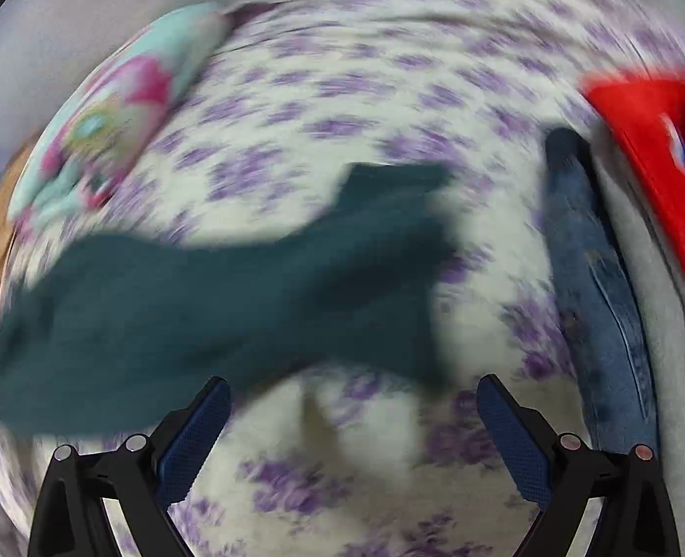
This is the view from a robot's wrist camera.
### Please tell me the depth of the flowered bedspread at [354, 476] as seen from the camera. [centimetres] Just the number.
13.5

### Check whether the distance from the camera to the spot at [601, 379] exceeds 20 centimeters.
no

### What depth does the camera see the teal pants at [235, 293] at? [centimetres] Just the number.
18.8

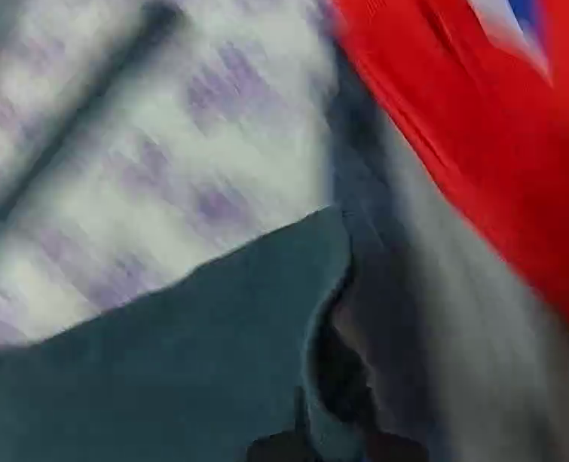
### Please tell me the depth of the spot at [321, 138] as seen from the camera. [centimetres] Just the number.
25.8

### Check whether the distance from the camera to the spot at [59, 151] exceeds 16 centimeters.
yes

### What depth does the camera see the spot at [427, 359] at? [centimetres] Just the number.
20.5

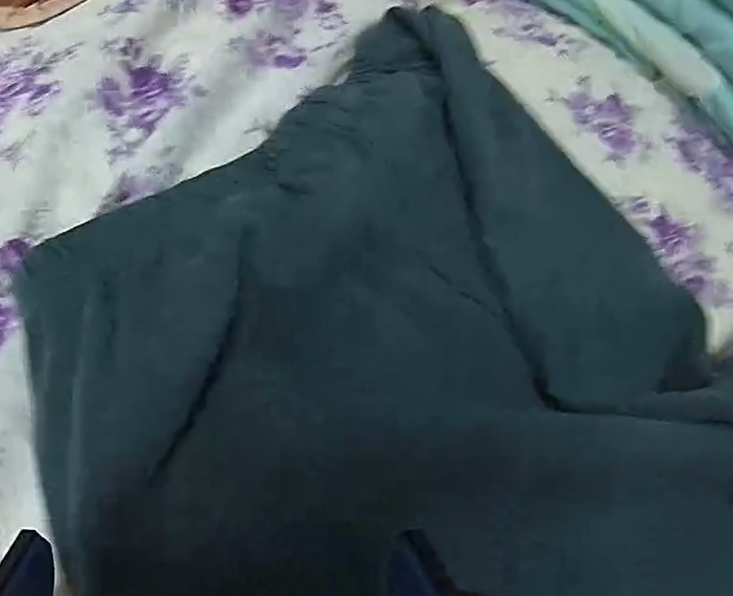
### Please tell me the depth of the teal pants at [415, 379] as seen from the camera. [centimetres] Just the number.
16.5

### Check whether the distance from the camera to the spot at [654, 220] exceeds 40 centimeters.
no

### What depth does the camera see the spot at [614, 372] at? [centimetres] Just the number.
17.9

